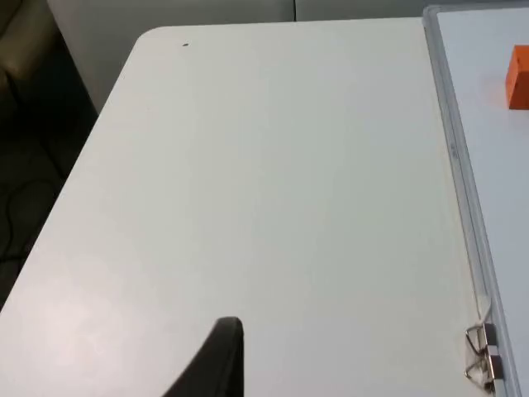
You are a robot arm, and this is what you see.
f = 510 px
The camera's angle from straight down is 42 deg.
